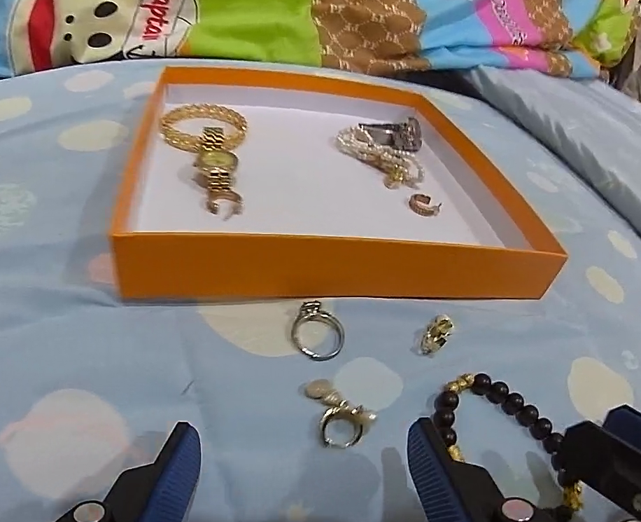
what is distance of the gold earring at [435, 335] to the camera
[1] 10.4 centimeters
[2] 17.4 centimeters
[2]

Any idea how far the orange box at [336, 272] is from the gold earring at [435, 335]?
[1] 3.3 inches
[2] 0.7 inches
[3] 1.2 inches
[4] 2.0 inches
[4]

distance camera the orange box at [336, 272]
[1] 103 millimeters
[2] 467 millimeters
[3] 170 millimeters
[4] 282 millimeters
[3]

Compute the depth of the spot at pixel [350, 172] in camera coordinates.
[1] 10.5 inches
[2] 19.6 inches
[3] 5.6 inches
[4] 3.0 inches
[1]

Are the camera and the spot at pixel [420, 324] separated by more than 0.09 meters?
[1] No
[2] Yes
[2]

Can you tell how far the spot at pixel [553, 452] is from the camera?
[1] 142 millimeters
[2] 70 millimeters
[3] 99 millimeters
[1]

